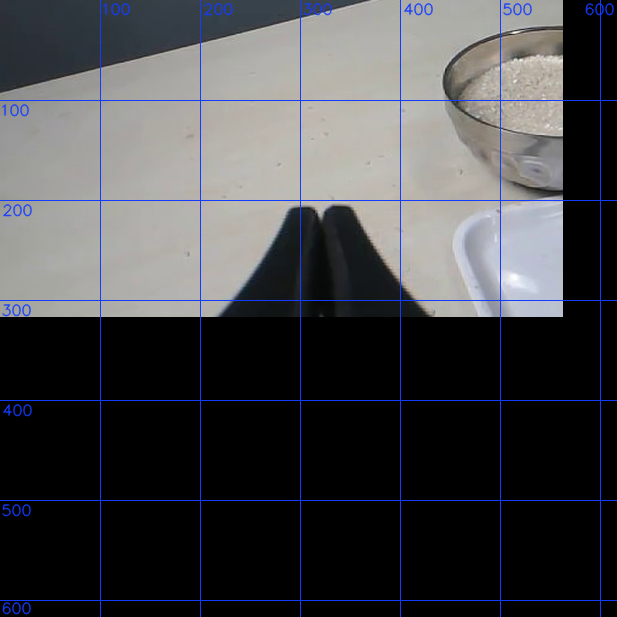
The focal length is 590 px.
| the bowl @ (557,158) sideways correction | right: 14.4cm |
